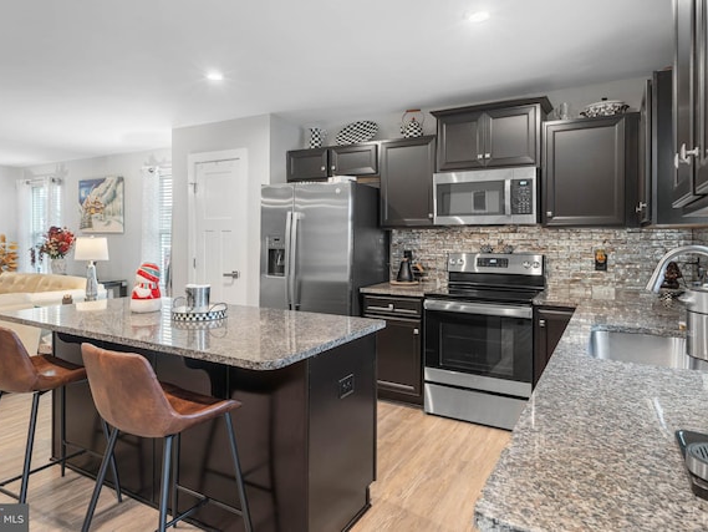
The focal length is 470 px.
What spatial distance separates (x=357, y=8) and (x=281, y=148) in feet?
7.17

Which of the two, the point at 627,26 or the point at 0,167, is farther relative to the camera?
the point at 0,167

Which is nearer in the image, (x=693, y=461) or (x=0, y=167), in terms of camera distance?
(x=693, y=461)

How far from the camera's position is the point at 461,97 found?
3879 millimetres

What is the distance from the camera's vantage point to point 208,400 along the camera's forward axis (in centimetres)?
184

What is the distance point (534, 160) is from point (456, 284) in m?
1.15

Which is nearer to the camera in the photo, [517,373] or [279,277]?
[517,373]

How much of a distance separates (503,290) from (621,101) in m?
1.58

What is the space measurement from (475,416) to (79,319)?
2.62 meters

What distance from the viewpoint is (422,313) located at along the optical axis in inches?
142

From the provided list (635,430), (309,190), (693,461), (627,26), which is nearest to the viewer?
(693,461)

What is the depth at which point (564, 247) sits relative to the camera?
12.2 feet

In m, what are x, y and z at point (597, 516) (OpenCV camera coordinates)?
(0.30, 0.31, 0.60)

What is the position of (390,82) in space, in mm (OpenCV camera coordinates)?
(269, -1372, 3564)

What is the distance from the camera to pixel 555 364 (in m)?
1.35

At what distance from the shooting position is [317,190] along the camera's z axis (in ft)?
12.6

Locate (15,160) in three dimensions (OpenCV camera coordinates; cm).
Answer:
(-509, -159, 699)

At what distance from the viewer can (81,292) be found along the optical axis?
4.53m

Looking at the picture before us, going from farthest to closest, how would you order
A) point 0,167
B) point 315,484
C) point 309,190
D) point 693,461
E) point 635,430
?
point 0,167 → point 309,190 → point 315,484 → point 635,430 → point 693,461

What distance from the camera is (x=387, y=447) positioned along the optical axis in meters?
3.00

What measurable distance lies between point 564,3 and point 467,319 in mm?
2003

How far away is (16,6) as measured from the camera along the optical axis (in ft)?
8.10

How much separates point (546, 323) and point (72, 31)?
3429mm
